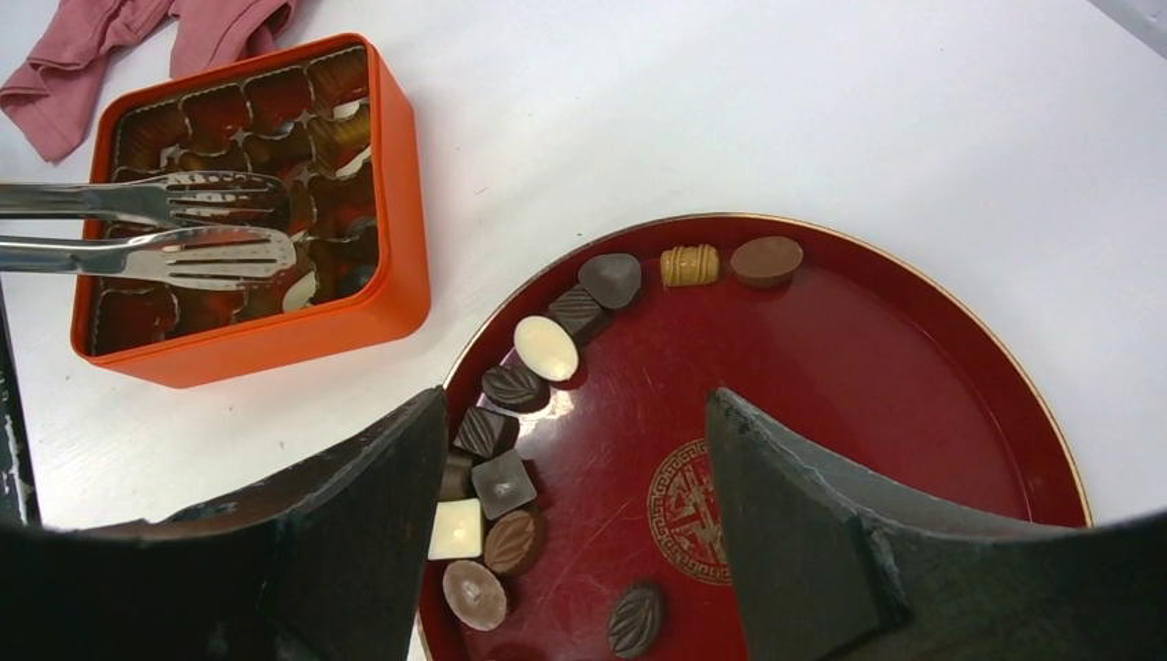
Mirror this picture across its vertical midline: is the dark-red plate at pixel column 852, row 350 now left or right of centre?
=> left
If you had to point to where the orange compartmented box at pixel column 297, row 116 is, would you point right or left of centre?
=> left
